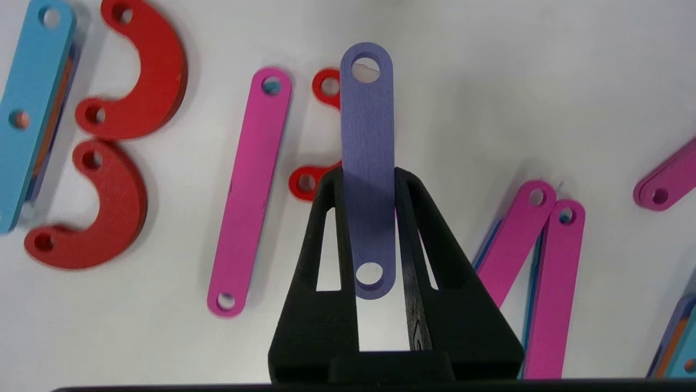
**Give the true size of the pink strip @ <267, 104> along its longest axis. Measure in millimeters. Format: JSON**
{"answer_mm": 131}

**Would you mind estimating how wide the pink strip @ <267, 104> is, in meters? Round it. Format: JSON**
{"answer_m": 0.02}

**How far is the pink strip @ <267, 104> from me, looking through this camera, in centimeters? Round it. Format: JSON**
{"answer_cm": 17}

